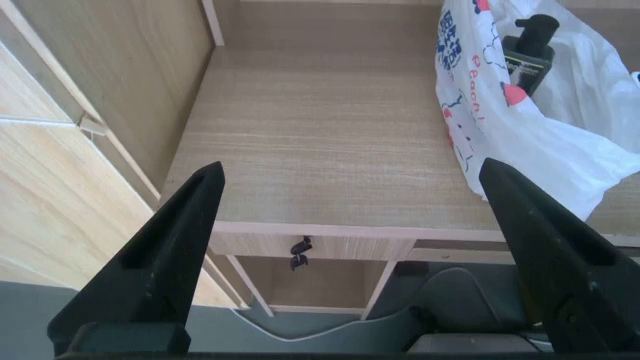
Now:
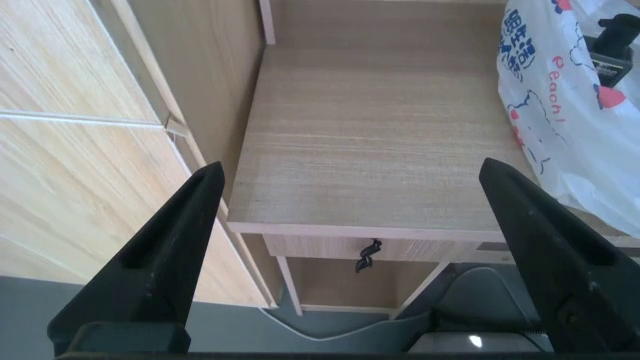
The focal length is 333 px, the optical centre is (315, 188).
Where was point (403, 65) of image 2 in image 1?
[348, 65]
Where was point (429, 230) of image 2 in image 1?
[351, 226]
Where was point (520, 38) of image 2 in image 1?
[451, 38]
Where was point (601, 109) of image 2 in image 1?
[508, 106]
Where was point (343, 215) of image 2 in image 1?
[268, 212]
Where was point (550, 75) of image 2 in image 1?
[470, 73]
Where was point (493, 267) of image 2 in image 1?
[464, 267]
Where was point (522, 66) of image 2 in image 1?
[451, 65]
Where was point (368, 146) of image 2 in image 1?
[302, 145]
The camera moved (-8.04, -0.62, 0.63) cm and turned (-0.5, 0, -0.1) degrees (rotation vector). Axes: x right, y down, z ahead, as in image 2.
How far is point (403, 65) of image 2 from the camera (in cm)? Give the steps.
In image 1: (348, 65)
Lens distortion: small
Without the rotation = (348, 65) rotated by (0.5, 0, 0.1) degrees = (348, 62)
Shift in x = 348 - 403 = -55 px
Pixels from centre = 348 - 315 = 33 px
Depth = (focal length × move right - pixels from centre × move ahead) / shift = (333 × (-8.04) - 33 × 0.63) / (-55) = (-2677.32 - 20.79) / (-55) = -2698.11 / (-55) = 49.1 cm
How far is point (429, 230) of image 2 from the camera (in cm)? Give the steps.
In image 1: (351, 226)
Lens distortion: small
Without the rotation = (351, 226) rotated by (0.5, 0, 0.1) degrees = (351, 223)
Shift in x = 351 - 429 = -78 px
Pixels from centre = 351 - 315 = 36 px
Depth = (focal length × move right - pixels from centre × move ahead) / shift = (333 × (-8.04) - 36 × 0.63) / (-78) = (-2677.32 - 22.68) / (-78) = -2700 / (-78) = 34.6 cm
